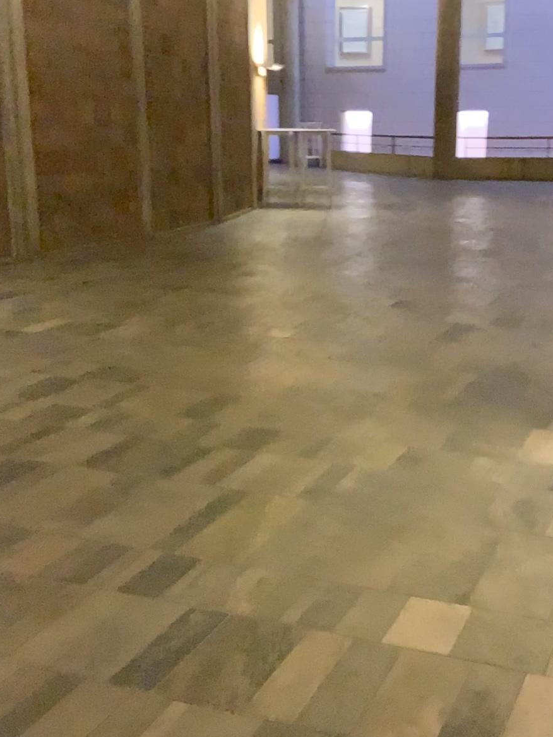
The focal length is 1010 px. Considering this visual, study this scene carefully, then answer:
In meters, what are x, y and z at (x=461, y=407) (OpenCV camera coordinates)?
(0.89, 0.19, 4.79)

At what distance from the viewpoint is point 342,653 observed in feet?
9.08

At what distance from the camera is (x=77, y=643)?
2850 mm

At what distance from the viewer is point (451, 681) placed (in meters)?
2.60

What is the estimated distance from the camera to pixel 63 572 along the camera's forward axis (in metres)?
3.29

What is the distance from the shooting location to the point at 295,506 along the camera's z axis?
3.78 meters

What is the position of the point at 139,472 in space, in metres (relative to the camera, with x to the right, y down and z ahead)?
(-0.55, 0.43, 4.12)

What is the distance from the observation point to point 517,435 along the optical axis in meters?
4.42

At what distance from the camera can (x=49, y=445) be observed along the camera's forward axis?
443cm

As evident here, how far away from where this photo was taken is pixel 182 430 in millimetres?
4582

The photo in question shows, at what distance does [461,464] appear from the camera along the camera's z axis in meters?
4.13
